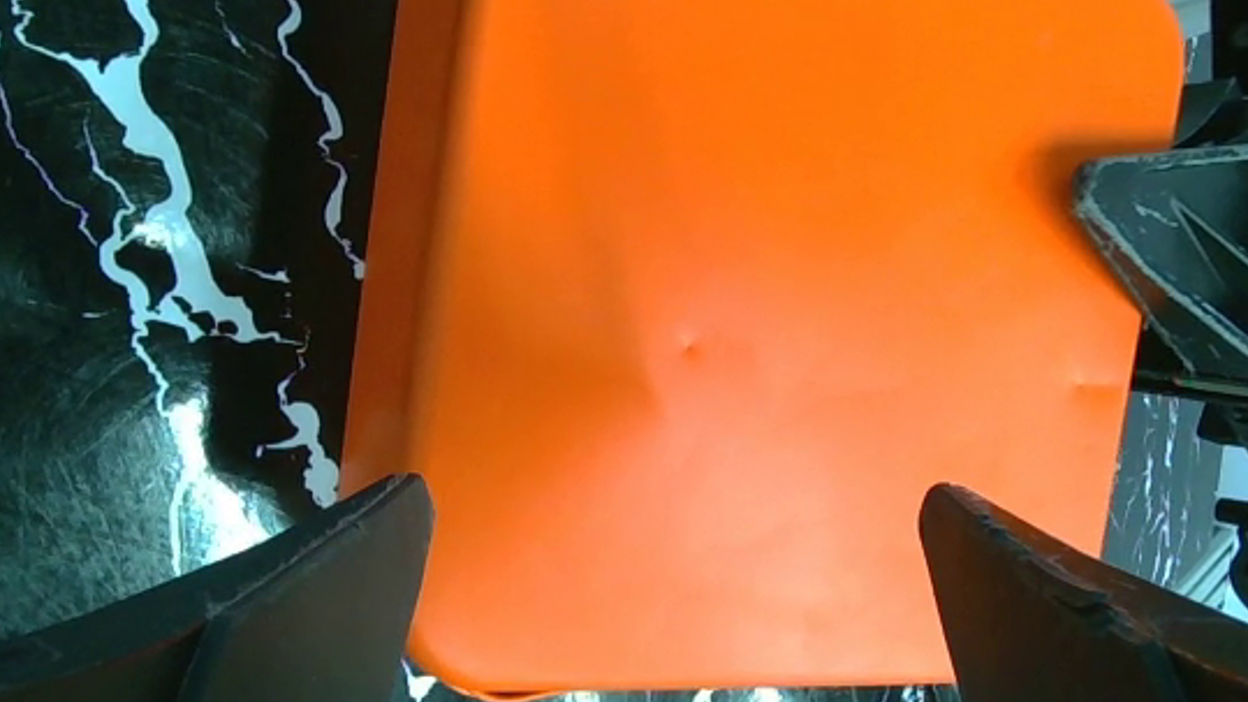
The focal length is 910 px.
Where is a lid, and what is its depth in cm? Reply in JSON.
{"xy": [753, 265], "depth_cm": 18.9}
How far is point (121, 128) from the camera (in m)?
0.179
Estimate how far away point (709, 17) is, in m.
0.177
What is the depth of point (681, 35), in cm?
17.6
